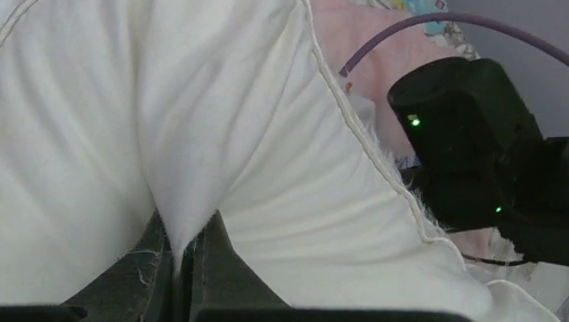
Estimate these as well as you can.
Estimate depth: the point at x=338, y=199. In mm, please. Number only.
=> 175
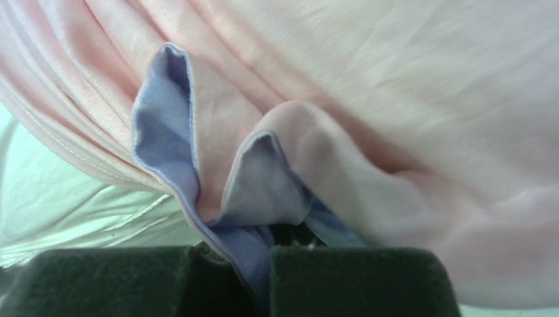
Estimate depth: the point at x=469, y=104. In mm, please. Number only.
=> 126
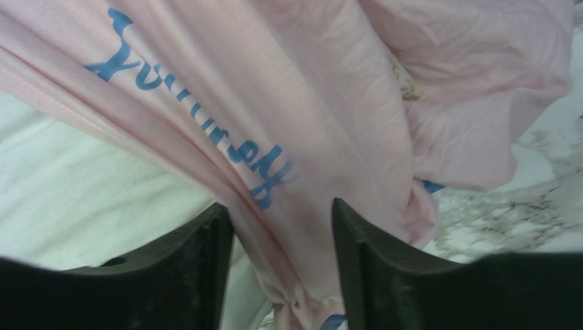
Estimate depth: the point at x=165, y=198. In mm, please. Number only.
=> 162
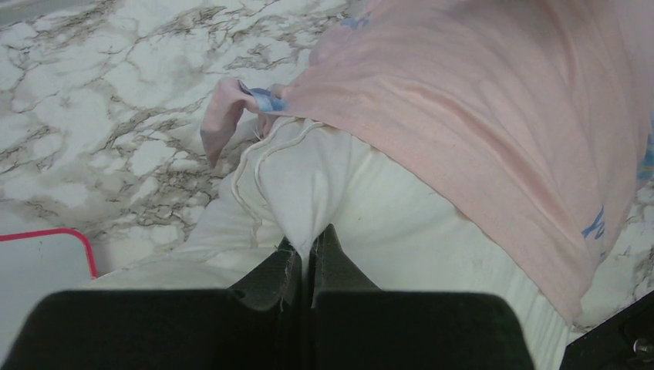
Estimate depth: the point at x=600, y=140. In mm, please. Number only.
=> 234
